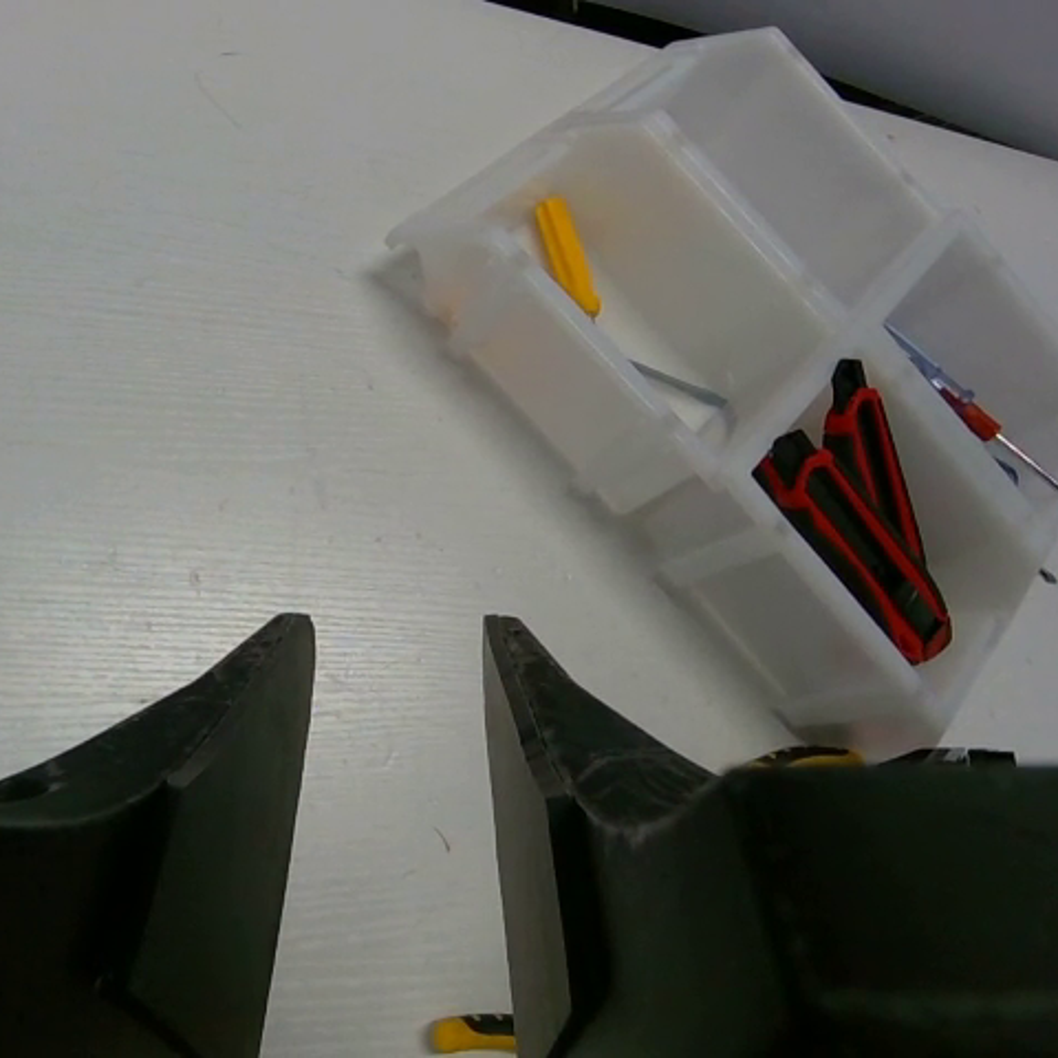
Not the length, the width: how wide is the white four-compartment tray at (x=763, y=144)? Give it in millimetres. No need to be exact.
Answer:
Just about 332 mm.
what is distance of the white four-compartment tray at (x=763, y=144) to the camera
Give it in millimetres. No need to be exact.
Answer:
Around 481 mm.
